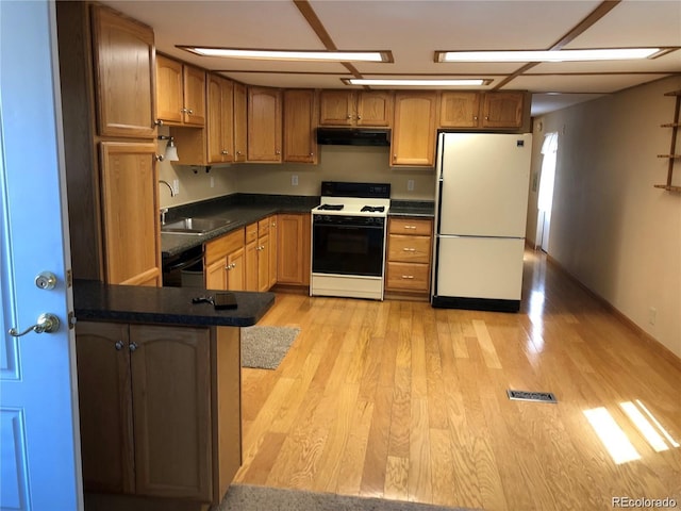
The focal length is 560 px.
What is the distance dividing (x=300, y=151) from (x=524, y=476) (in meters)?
3.96

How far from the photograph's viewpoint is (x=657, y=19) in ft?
8.01

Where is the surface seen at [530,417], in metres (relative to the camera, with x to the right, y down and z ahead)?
(1.08, 0.92, 3.17)

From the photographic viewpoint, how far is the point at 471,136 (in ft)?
16.5

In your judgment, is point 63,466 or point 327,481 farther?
point 327,481

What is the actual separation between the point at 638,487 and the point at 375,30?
2.46m

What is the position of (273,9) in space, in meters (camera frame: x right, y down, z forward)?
(-0.29, -1.06, 2.41)

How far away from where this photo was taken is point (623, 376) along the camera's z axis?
3785mm

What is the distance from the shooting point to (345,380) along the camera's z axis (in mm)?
3646

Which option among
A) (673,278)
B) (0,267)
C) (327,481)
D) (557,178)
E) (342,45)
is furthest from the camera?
(557,178)

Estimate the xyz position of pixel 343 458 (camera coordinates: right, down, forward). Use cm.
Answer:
(1, 99, 272)

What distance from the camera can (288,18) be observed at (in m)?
2.55

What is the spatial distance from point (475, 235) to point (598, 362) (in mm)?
1645

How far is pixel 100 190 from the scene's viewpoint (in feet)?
7.85

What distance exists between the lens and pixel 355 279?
556cm

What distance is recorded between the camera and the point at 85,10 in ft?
7.47

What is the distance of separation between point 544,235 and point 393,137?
397cm

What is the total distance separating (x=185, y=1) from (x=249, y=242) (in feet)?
8.88

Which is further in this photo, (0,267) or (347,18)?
(347,18)

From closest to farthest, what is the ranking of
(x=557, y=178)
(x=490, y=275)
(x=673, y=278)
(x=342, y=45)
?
(x=342, y=45), (x=673, y=278), (x=490, y=275), (x=557, y=178)

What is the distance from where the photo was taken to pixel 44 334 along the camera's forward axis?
1642mm

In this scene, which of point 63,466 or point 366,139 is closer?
point 63,466

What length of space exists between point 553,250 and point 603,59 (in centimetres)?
448
